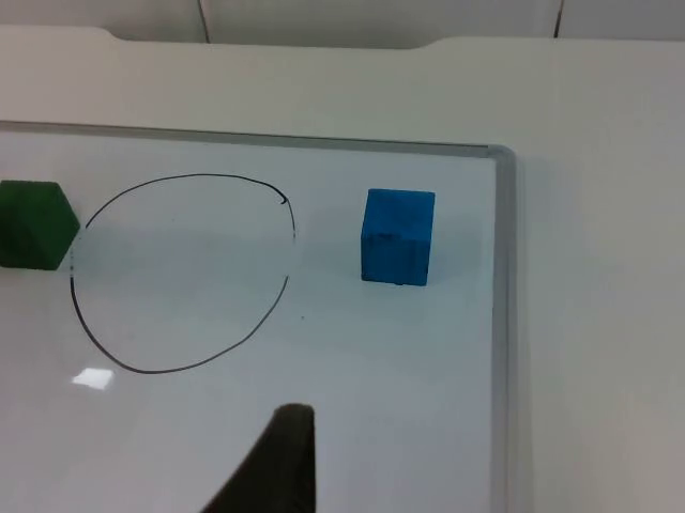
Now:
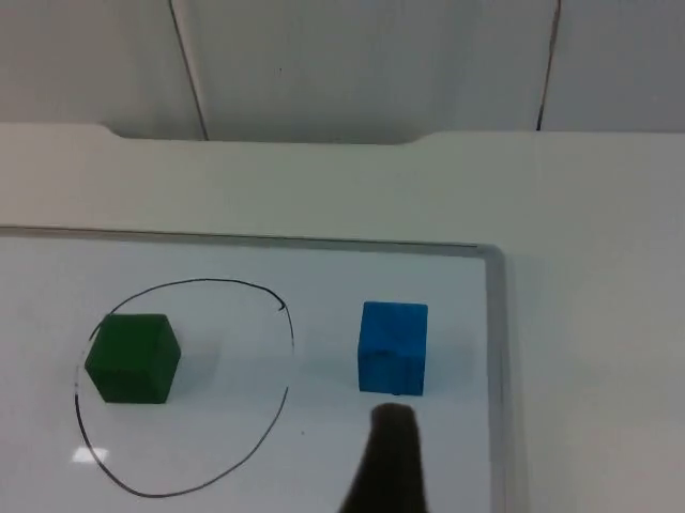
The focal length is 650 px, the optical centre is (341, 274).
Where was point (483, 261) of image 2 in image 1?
[493, 161]
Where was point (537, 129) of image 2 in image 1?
[554, 36]
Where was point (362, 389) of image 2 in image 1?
[364, 278]
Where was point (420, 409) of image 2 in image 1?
[422, 299]
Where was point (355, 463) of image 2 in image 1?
[355, 346]
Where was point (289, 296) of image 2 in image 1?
[291, 191]
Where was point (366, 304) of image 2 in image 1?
[370, 191]
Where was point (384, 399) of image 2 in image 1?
[387, 289]
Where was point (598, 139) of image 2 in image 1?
[617, 48]
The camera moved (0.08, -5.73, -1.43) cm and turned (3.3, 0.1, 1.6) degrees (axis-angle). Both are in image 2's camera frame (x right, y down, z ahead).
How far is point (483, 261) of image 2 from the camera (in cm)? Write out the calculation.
In image 1: (493, 161)
Lens distortion: small
Corrected for the turn = (493, 161) rotated by (-3.3, -0.1, -1.6) degrees = (488, 195)
Shift in y = 195 − 261 = -66 px
Pixels from centre = 195 − 274 = -79 px
Depth = (focal length × move down − pixels from centre × move ahead) ÷ shift = (650 × (-5.73) − (-79) × (-1.43)) ÷ (-66) = (-3724.5 − 112.97) ÷ (-66) = -3837.47 ÷ (-66) = 58.1 cm
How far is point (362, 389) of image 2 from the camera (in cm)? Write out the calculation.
In image 1: (364, 278)
Lens distortion: small
Corrected for the turn = (364, 278) rotated by (-3.3, -0.1, -1.6) degrees = (364, 315)
Shift in y = 315 − 389 = -74 px
Pixels from centre = 315 − 274 = 41 px
Depth = (focal length × move down − pixels from centre × move ahead) ÷ shift = (650 × (-5.73) − 41 × (-1.43)) ÷ (-74) = (-3724.5 − (-58.63)) ÷ (-74) = -3665.87 ÷ (-74) = 49.5 cm
